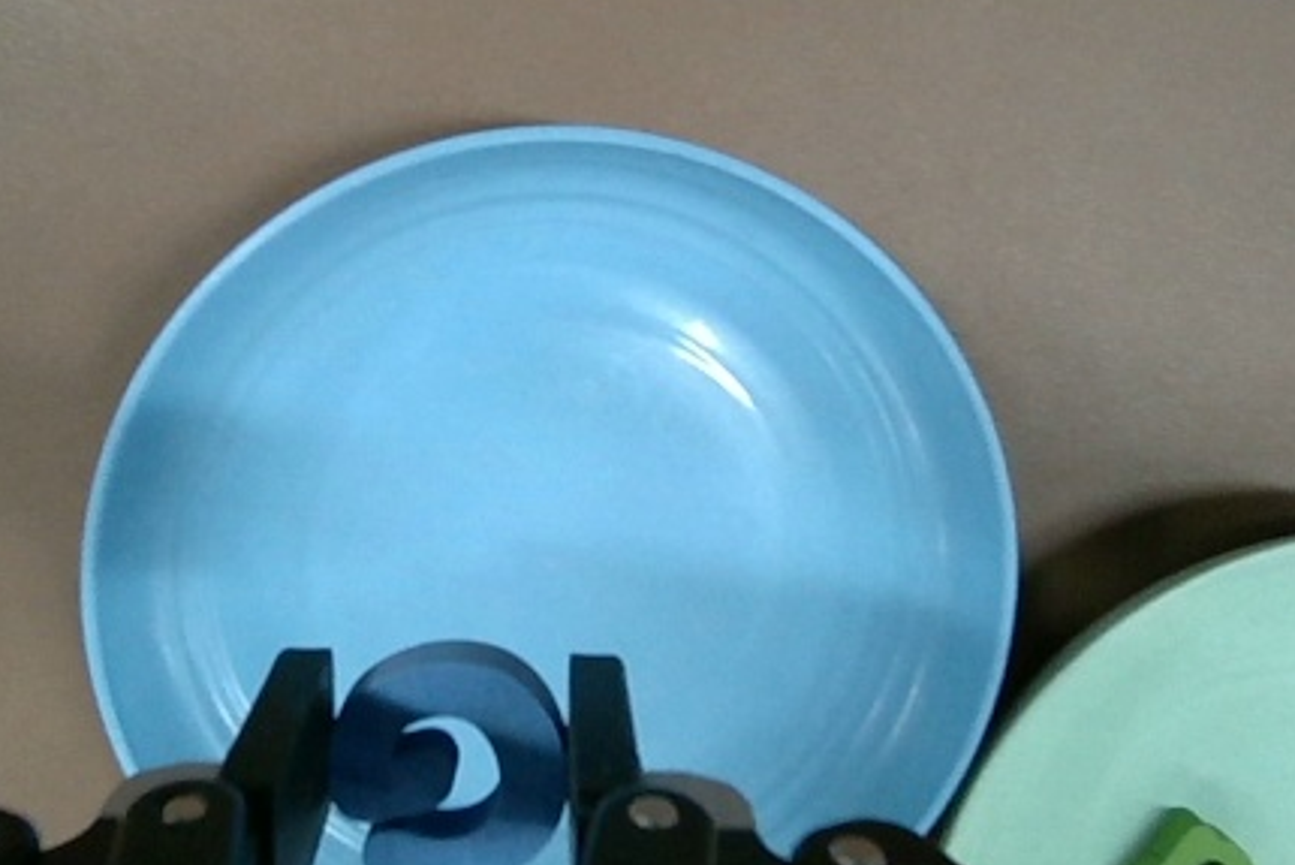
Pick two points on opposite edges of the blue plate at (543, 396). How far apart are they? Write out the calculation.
Actual span ≈ 18.6 cm
Edge pixels: (119, 417), (1012, 528)
Span in the image = √((1012 − 119)² + (528 − 417)²) = 900 px
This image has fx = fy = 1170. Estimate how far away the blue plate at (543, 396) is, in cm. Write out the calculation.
Distance = focal length × actual span ÷ span in the image = 1170 × 18.6 ÷ 900 = 24.2 cm
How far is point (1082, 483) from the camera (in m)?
0.274
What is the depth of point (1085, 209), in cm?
26.5
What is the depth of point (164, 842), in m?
0.111
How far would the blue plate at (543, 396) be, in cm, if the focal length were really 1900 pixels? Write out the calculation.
Distance = focal length × actual span ÷ span in the image = 1900 × 18.6 ÷ 900 = 39.3 cm
